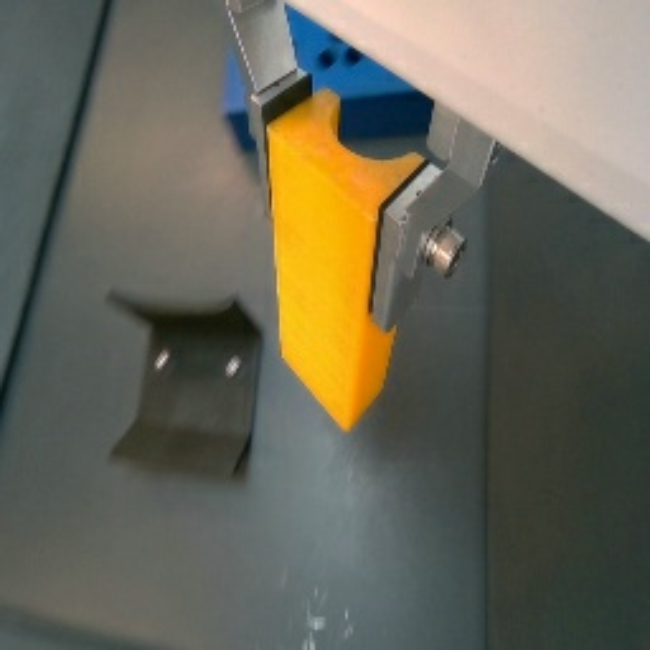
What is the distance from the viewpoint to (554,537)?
0.263 meters

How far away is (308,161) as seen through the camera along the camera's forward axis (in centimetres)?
12.3

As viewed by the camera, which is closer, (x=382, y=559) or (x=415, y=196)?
(x=415, y=196)

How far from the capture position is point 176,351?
1.296 feet

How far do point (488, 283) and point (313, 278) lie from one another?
25.6cm

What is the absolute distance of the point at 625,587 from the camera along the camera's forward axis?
225 millimetres

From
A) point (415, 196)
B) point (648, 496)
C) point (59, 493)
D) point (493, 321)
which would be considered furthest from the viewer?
point (59, 493)

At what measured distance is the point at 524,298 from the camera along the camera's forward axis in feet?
1.038

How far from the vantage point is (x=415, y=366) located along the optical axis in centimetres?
35.4

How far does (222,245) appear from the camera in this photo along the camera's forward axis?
0.422 meters

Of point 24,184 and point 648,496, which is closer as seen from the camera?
point 648,496

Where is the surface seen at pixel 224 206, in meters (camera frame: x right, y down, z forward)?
(-0.101, -0.097, 0.432)

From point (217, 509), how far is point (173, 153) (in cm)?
30.6

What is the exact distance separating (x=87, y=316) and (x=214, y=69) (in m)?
0.265

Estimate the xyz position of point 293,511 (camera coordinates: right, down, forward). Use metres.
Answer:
(-0.021, 0.123, 0.346)

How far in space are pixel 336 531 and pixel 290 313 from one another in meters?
0.213

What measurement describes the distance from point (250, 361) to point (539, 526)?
0.255 metres

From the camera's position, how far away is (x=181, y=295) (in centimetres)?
41.7

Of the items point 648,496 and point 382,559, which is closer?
point 648,496

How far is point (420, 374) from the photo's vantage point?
35.2 centimetres

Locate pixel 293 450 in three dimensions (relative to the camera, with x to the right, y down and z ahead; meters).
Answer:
(-0.022, 0.085, 0.358)

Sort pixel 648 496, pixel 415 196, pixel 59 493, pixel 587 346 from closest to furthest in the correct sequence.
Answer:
pixel 415 196
pixel 648 496
pixel 587 346
pixel 59 493

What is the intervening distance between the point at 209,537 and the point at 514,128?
0.356 meters
